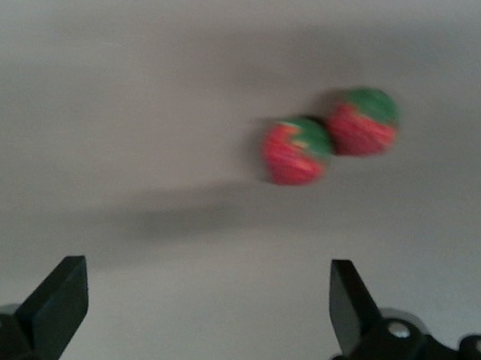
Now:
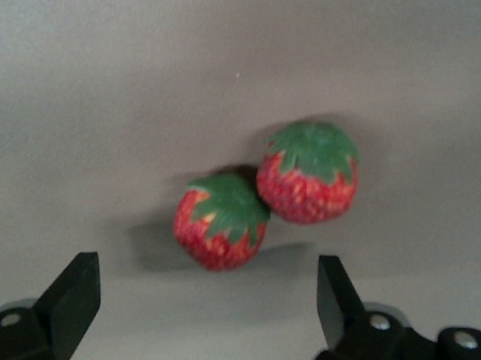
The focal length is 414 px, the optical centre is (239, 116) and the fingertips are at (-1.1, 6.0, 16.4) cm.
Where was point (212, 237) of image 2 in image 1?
[304, 157]
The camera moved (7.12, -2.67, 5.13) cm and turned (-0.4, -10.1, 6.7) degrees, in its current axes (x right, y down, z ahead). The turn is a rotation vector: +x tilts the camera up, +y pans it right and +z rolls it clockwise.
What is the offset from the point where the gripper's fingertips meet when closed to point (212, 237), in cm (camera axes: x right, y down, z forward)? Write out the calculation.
Same point in image 1: (304, 157)
Lens distortion: small
With the camera's turn undone = (304, 157) rotated by (0.4, 10.1, -6.7) degrees = (386, 143)
Parallax in x = 386 - 212 = 174 px
Pixels from centre = 386 - 239 = 147 px
Depth = (focal length * move right - pixels from centre * move ahead) / parallax = (414 * 7.12 - 147 * 5.13) / 174 = (2947.68 - 754.11) / 174 = 2193.57 / 174 = 12.6 cm
Right of the camera = (x - centre x) * depth / focal length = (212 - 239) * 12.6 / 414 = -0.8 cm
Down from the camera = (y - centre y) * depth / focal length = (237 - 116) * 12.6 / 414 = 3.7 cm
Offset = (right, down, depth) - fingertips = (-0.8, 3.7, 12.6) - (-1.1, 6.0, 16.4) = (0.3, -2.3, -3.8) cm
Between the fingers? no
